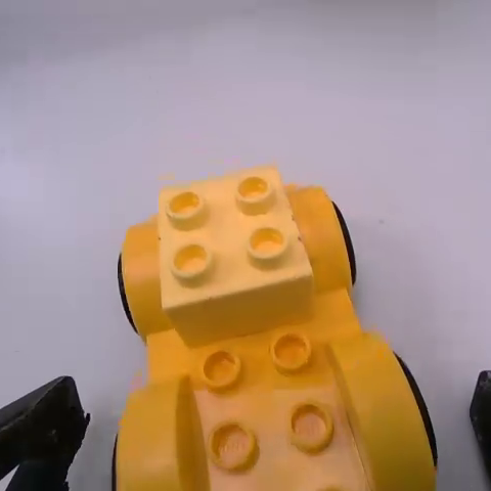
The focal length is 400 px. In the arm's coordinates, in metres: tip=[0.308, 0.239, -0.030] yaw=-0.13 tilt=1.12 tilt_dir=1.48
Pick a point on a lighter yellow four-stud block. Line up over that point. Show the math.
Lighter yellow four-stud block: pixel (237, 247)
Spot straight below the gripper: (277, 397)
Error right in the image ≈ -0.005 m
Error up in the image ≈ 0.024 m
Image right, in the arm's axes = (cos(yaw), sin(yaw)) = (cos(-0.13), sin(-0.13)) = (0.992, -0.130)
Image up, in the arm's axes = (-sin(yaw), cos(yaw)) = (0.130, 0.992)
Move = error right * image right + error up * image up = -0.005 * (0.992, -0.130) + 0.024 * (0.130, 0.992) = (-0.002, 0.024) m
Target = tip + move = (0.308, 0.239) + (-0.002, 0.024) = (0.306, 0.263) m
Length of the move = sqrt((-0.002)^2 + 0.024^2) = 0.024 m
Lined up before the move (within 0.02 m)? 0.024 >= 0.02, so no
